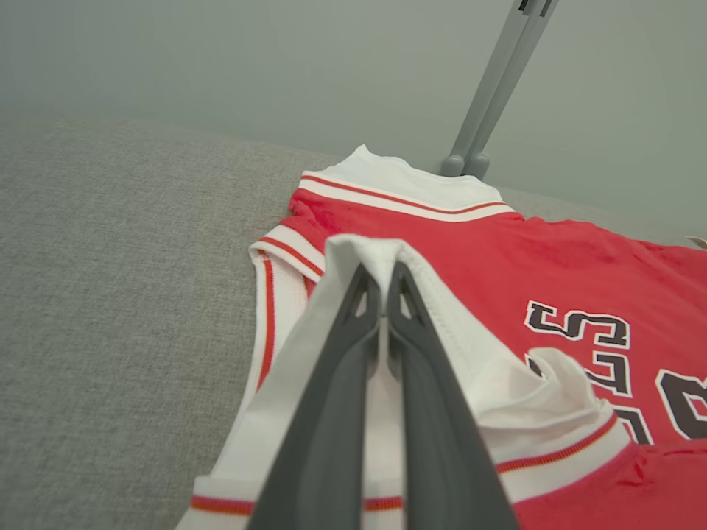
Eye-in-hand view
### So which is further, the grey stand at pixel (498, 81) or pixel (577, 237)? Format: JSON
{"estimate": "grey stand at pixel (498, 81)"}

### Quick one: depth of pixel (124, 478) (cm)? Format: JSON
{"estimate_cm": 11.6}

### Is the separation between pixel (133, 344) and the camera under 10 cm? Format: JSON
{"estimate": false}

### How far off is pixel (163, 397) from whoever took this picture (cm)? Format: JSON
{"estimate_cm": 13.4}

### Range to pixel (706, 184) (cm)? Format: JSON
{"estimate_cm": 68.8}

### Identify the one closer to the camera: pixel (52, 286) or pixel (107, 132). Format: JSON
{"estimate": "pixel (52, 286)"}

